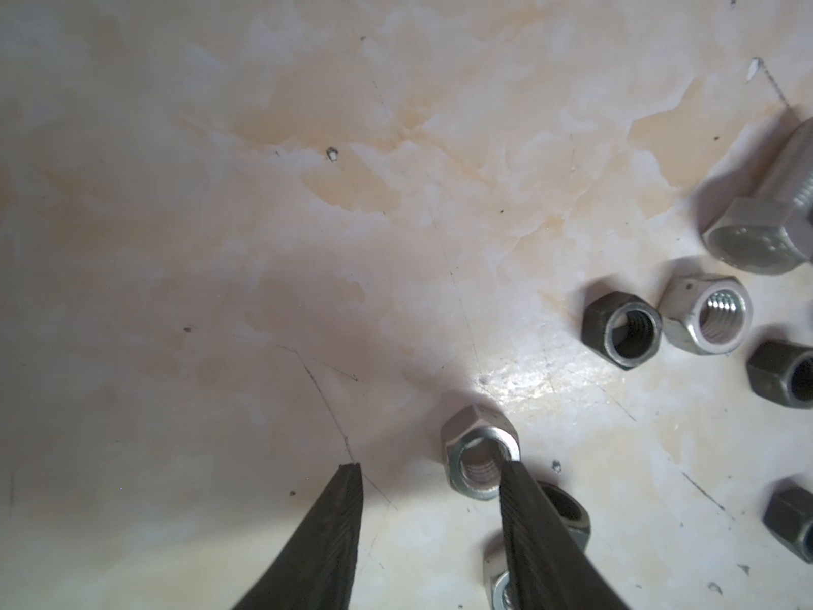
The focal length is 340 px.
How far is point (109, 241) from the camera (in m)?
0.10
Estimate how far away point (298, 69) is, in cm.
9.9
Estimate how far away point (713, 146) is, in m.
0.12
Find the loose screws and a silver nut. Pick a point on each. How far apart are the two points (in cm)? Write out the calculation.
Loose screws: pixel (780, 201), depth ≈ 10.1 cm
Silver nut: pixel (467, 436), depth ≈ 10.5 cm
Difference across the image ≈ 11.4 cm
Depth difference = 10.5 − 10.1 = 0.4 cm
Total distance = √(difference across the image² + depth difference²) = √(11.4² + 0.4²) = 11.4 cm
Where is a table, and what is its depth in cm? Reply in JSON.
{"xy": [199, 265], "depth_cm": 10.2}
